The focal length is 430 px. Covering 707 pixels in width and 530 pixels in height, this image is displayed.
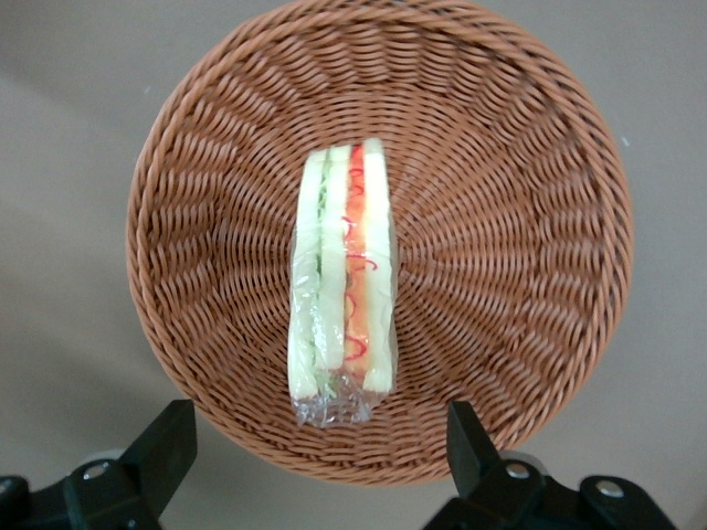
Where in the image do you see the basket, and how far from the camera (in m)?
(519, 220), 0.280 m

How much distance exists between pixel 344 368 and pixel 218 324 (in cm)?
14.3

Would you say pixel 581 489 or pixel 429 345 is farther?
pixel 429 345

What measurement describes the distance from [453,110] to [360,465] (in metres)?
0.236

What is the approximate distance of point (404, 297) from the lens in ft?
0.958

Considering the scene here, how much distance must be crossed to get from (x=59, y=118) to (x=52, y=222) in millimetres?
73

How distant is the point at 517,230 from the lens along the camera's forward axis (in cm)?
28.0

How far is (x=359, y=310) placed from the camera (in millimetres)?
195

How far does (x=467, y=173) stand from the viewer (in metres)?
0.273

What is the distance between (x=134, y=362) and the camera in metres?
0.328

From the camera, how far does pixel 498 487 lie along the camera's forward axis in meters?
0.099

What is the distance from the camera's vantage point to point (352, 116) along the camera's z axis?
272 millimetres

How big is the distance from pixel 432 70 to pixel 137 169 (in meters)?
0.179

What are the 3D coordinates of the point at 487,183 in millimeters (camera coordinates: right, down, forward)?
(84, -56, 274)

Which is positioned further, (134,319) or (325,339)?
(134,319)

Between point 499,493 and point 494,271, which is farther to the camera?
point 494,271

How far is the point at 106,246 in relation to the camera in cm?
30.9

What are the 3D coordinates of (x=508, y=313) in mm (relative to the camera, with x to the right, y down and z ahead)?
(104, 29, 291)
